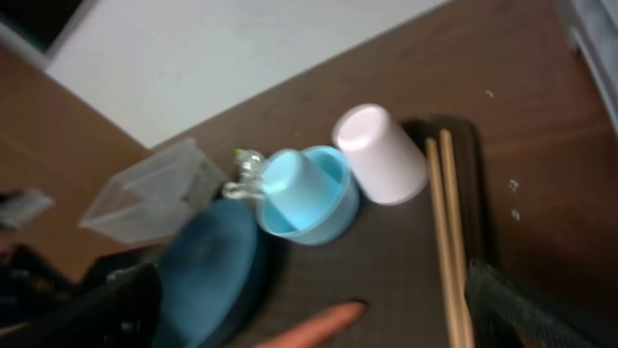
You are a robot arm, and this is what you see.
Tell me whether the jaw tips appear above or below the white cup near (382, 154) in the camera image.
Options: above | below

below

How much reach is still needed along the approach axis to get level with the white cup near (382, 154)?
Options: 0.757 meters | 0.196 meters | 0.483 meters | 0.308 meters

0.196 meters

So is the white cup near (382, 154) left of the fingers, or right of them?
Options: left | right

right

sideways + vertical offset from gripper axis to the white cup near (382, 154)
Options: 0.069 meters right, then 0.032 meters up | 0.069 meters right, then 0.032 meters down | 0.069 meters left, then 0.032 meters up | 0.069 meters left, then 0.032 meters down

0.069 meters right, then 0.032 meters down

